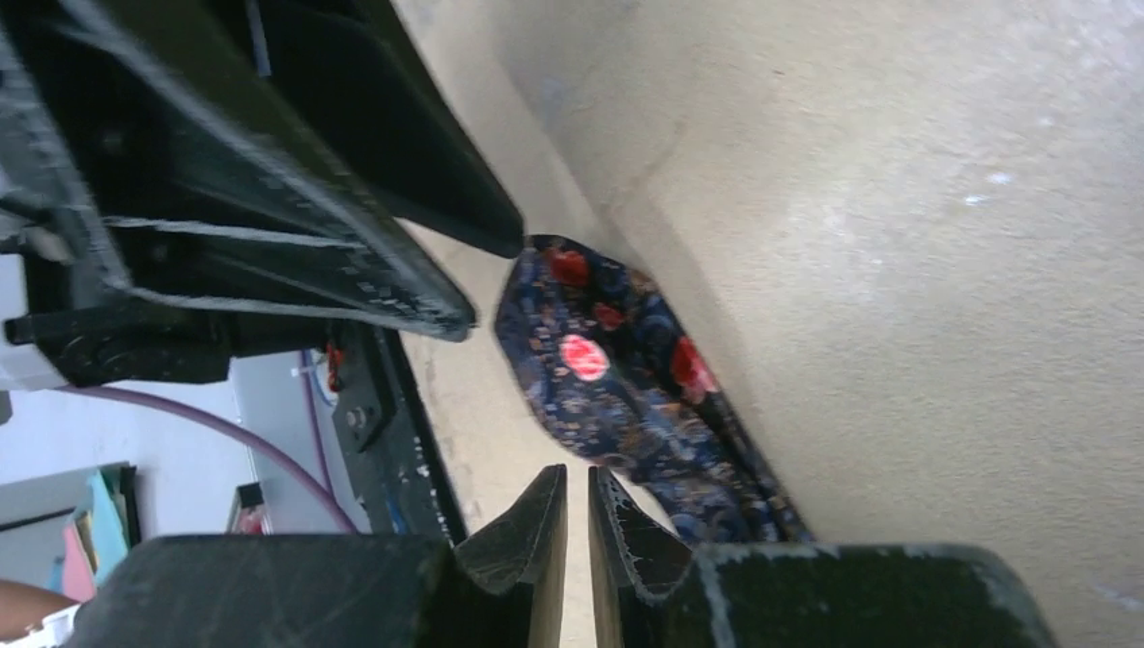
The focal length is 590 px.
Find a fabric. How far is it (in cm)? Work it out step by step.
Pixel: (621, 390)
Opposite edges: (570, 449), (705, 366)
Size in the image = sqrt((705 - 570)**2 + (449 - 366)**2) = 158 px
Actual size ~ 4.3 cm
Depth = focal length * actual size / size in the image = 590 * 4.3 / 158 = 16.1 cm
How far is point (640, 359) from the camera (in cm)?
15.8
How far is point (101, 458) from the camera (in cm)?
221.8
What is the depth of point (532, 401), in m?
0.162
